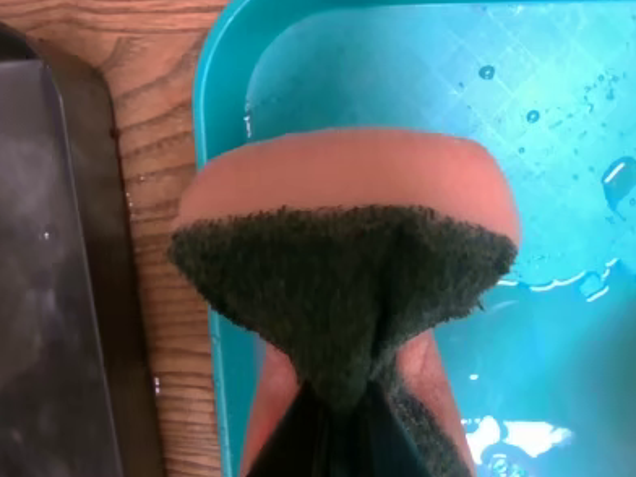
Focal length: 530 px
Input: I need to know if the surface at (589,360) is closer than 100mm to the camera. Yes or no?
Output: no
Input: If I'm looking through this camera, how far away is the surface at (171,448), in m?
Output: 0.233m
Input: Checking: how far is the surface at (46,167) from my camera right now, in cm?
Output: 20.2cm
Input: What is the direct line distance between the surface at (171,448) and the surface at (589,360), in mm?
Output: 176mm
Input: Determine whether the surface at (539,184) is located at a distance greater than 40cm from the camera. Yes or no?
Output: no
